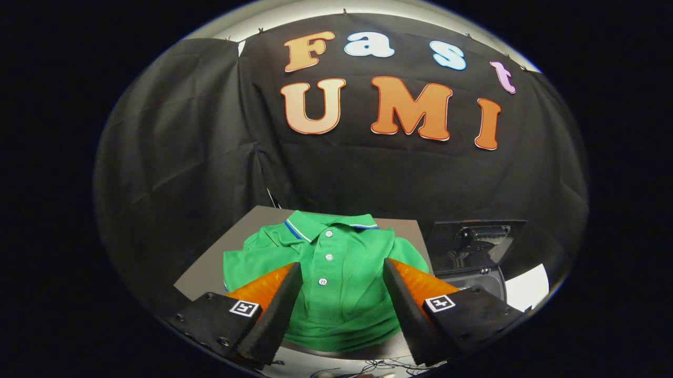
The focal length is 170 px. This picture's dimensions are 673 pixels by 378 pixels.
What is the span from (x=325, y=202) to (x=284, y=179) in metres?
0.316

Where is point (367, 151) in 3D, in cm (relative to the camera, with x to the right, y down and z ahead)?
(13.3, -25.2, 82.2)

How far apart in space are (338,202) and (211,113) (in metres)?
0.952

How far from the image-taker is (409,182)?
2.779ft

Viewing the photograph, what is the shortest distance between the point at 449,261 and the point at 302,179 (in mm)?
879

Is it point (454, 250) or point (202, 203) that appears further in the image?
point (202, 203)

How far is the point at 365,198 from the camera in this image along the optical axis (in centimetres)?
95.3

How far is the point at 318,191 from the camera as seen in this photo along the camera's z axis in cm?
102.0

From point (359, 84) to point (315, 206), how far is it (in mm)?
853

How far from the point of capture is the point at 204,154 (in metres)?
0.652

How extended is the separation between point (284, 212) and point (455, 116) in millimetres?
888

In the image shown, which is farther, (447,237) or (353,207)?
(353,207)

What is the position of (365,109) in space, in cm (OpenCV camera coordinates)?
(11.7, -46.9, 71.4)

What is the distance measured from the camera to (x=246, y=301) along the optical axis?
0.075m

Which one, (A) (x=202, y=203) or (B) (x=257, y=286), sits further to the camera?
(A) (x=202, y=203)

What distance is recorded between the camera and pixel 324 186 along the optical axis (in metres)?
0.988

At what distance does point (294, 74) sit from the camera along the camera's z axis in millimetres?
664

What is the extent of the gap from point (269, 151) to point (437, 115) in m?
0.954

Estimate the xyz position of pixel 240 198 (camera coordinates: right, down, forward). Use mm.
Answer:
(-598, 16, 911)

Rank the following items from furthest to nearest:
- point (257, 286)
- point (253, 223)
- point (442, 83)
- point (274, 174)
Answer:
point (274, 174), point (442, 83), point (253, 223), point (257, 286)

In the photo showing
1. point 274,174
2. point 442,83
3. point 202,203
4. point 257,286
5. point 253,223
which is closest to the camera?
point 257,286

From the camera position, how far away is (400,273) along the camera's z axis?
0.120 m

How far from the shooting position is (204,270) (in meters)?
0.211
